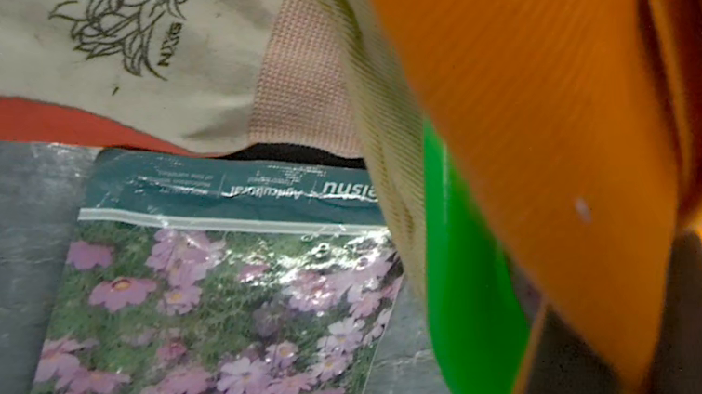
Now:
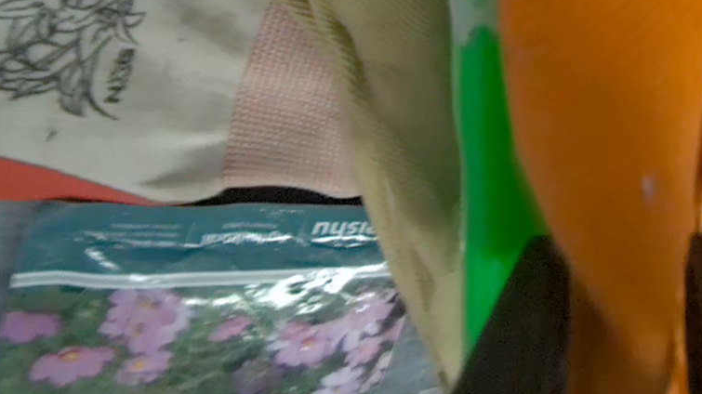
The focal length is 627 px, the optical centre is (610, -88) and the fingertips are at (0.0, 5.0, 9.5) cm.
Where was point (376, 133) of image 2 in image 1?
[374, 97]
